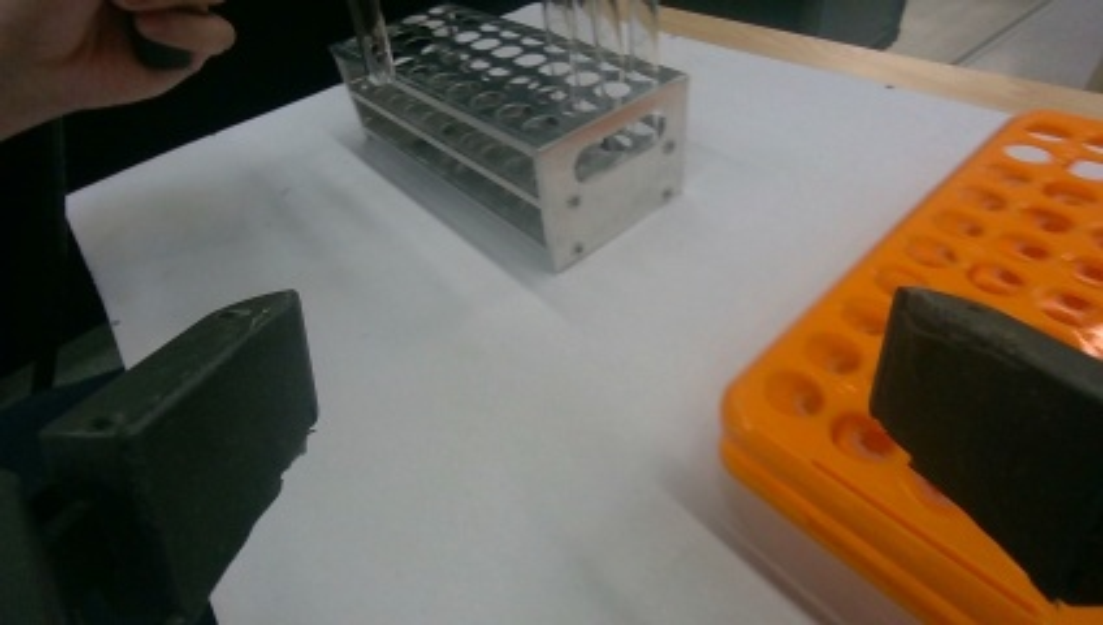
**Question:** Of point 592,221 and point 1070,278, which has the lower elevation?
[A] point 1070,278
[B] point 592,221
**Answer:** [B] point 592,221

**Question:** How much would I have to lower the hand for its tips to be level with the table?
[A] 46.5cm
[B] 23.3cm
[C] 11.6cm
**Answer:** [C] 11.6cm

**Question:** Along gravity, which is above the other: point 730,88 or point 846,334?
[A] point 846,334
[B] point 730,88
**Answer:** [A] point 846,334

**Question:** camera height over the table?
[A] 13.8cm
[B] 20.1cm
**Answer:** [B] 20.1cm

